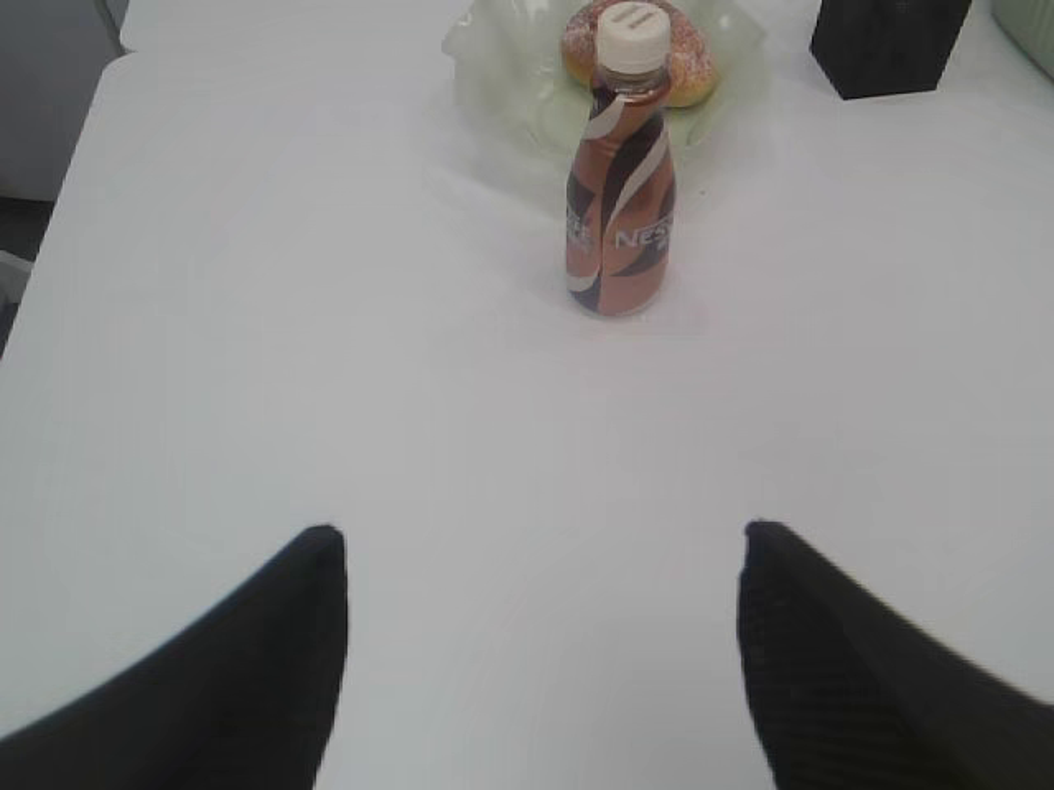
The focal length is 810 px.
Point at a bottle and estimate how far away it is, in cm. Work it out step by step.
Pixel: (621, 183)
Endpoints: (574, 156), (673, 160)
Size in pixels = √((673 - 574)² + (160 - 156)²) = 99 px
Physical size ≈ 4.9 cm
Distance from the camera = focal length · physical size / size in pixels = 810 · 4.9 / 99 = 40.1 cm
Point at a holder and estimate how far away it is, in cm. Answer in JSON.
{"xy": [888, 40], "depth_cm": 55.6}
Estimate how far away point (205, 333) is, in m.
0.46
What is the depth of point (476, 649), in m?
0.35
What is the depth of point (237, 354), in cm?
45.4
